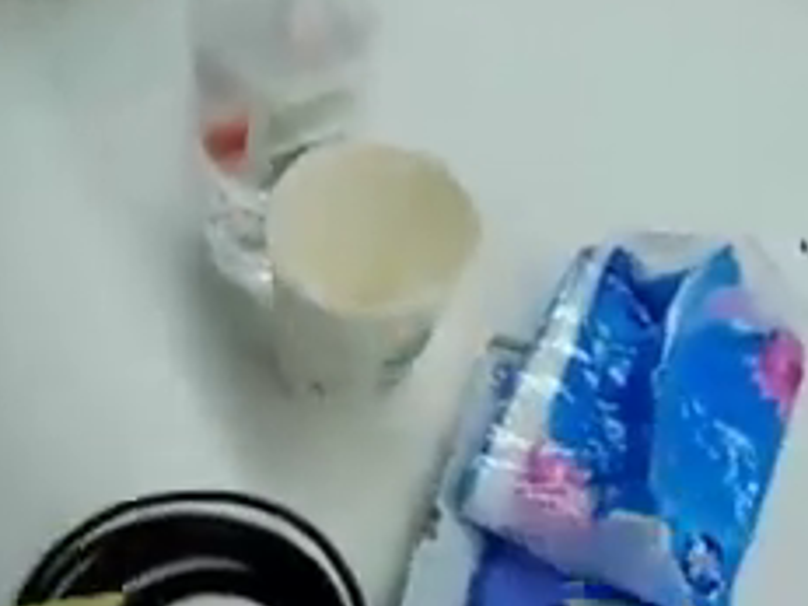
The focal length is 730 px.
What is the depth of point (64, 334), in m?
0.28
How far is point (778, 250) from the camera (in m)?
0.36
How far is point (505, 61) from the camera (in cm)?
43.4
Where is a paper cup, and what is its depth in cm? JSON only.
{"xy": [369, 225], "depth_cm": 24.3}
